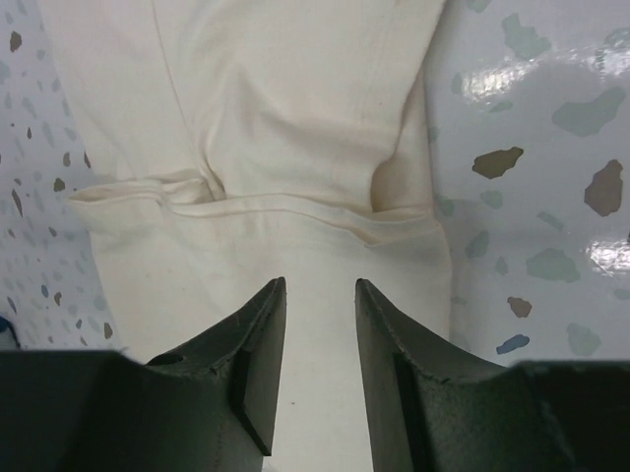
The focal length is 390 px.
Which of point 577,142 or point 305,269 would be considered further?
point 305,269

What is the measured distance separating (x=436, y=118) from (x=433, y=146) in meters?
0.012

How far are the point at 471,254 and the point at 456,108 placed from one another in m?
0.064

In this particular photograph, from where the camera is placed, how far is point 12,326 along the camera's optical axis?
451 mm

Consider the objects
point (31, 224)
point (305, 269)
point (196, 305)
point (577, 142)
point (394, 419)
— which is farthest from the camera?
point (31, 224)

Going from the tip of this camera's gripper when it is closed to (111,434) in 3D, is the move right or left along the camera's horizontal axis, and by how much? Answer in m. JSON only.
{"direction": "left", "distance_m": 0.017}

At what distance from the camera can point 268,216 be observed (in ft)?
0.683

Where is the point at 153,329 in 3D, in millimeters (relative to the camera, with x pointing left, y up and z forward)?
(132, -68, 298)

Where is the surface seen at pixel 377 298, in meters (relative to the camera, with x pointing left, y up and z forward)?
(-0.017, -0.017, 0.119)

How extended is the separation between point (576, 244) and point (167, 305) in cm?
25.5

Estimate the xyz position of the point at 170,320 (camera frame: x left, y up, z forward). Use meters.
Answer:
(0.112, -0.058, 0.285)

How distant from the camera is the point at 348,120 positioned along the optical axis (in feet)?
0.586

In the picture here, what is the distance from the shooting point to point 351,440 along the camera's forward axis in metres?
0.247

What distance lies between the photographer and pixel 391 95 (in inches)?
6.48

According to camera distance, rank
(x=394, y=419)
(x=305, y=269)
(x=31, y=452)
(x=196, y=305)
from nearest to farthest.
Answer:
1. (x=31, y=452)
2. (x=394, y=419)
3. (x=305, y=269)
4. (x=196, y=305)

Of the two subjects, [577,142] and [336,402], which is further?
[336,402]

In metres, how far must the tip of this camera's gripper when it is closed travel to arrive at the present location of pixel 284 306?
0.016

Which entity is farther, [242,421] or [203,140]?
[203,140]

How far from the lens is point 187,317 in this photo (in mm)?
273

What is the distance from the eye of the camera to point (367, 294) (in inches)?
4.86

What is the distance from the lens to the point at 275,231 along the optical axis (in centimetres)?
21.1

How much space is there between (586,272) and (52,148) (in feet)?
1.188

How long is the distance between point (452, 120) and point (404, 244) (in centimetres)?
5.6

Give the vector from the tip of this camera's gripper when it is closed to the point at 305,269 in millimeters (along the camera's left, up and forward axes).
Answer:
(8, 2, 69)

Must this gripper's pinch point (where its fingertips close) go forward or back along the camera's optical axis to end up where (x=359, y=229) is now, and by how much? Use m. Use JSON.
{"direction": "forward", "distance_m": 0.028}

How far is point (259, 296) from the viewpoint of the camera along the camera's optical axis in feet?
0.401

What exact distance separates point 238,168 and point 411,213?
0.095m
